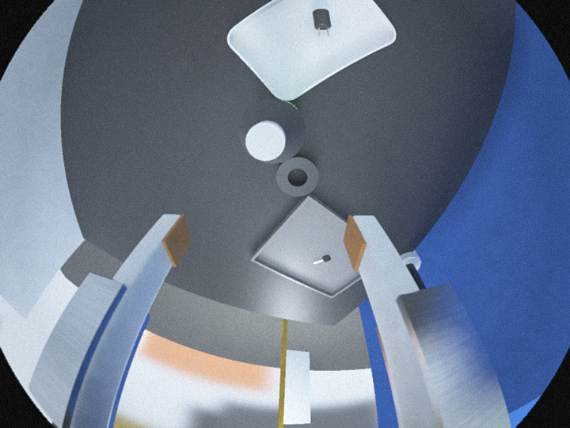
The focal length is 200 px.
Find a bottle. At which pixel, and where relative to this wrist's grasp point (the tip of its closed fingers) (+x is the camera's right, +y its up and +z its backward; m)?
(270, 135), offset (-0.001, 0.065, -0.043)

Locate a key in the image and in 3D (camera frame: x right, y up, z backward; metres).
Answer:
(324, 258), at (0.088, -0.101, -0.426)

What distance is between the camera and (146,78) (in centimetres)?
22.6

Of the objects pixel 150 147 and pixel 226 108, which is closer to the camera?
pixel 226 108

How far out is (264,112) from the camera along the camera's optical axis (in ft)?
0.508

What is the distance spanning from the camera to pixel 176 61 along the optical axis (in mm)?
217

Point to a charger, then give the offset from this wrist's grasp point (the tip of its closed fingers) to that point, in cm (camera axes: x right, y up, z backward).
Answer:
[321, 20], offset (6.0, 26.7, -7.3)

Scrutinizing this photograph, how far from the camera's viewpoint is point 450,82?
0.206 m

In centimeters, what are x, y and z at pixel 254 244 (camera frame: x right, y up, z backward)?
(-6.6, -6.6, -41.7)

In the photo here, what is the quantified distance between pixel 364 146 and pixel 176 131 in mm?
326

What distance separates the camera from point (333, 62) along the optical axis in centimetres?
22.1

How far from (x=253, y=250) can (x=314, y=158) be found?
0.239 metres

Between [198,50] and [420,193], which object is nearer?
[198,50]

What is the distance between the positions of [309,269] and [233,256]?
0.185 m

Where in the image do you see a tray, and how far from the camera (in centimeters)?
(299, 45), 21.0 centimeters

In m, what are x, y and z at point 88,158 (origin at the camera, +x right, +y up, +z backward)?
(-0.501, 0.142, -0.301)

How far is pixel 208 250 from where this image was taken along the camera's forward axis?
436 millimetres

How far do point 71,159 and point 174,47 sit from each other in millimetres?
450

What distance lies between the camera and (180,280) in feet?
1.700

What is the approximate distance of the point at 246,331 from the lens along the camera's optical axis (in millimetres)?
2261

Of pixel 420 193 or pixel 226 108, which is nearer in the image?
pixel 226 108
